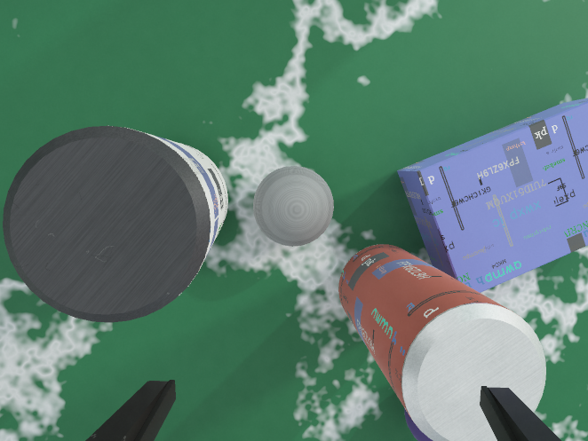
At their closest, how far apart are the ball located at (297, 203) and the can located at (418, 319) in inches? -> 1.1 inches
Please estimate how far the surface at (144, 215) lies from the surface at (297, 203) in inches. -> 3.8 inches
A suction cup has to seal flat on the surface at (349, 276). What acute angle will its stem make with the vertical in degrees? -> 90 degrees
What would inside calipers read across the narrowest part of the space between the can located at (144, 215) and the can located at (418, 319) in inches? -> 3.0 inches
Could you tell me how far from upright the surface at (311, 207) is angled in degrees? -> 69 degrees
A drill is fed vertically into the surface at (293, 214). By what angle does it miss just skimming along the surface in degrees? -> 82 degrees
